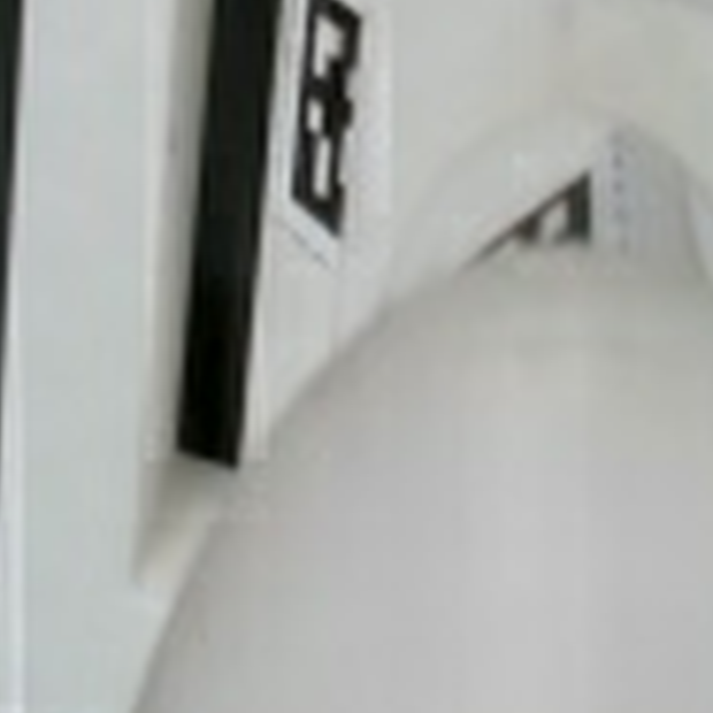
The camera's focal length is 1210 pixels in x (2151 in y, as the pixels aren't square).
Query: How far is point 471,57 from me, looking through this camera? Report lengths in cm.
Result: 13.0 centimeters
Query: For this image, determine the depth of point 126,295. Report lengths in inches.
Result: 7.1 inches
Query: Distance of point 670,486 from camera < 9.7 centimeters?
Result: yes
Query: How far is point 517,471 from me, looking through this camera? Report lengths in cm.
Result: 7.5 centimeters
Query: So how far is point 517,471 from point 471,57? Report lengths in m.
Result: 0.059 meters
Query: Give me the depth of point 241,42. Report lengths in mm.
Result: 200 millimeters
